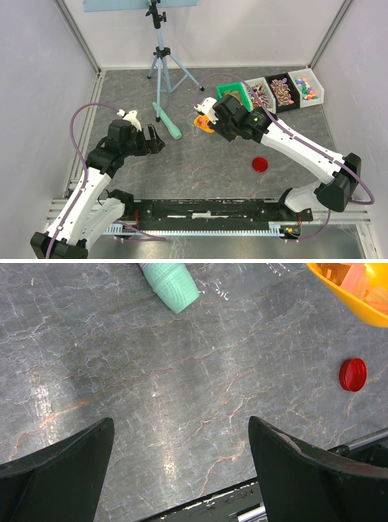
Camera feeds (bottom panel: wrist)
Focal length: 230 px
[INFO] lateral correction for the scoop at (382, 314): Right.
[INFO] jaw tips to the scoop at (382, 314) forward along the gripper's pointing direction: 3.7 in.
